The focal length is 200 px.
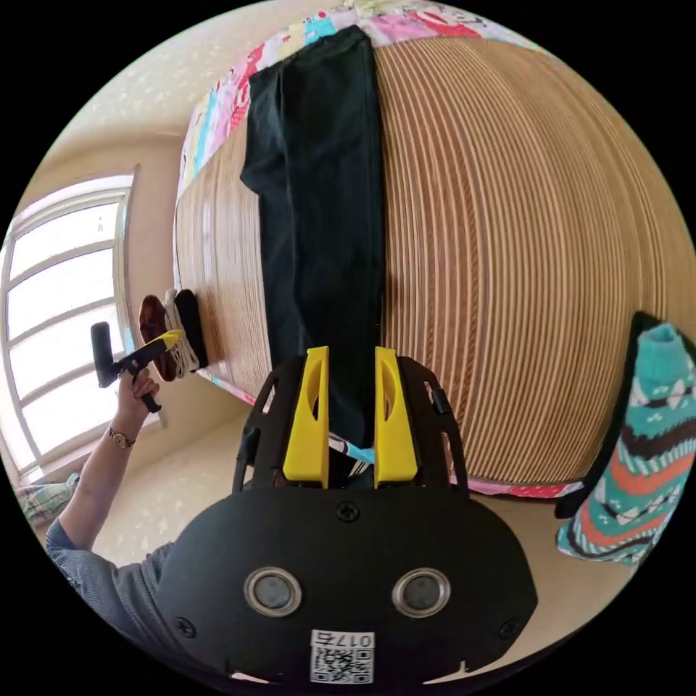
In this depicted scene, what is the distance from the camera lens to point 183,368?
0.374m

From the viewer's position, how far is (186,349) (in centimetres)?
37.5

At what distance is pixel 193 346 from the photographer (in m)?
0.390

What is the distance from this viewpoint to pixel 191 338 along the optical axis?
383 mm

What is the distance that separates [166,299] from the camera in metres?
0.326

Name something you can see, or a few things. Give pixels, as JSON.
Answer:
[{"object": "window", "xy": [58, 319]}]
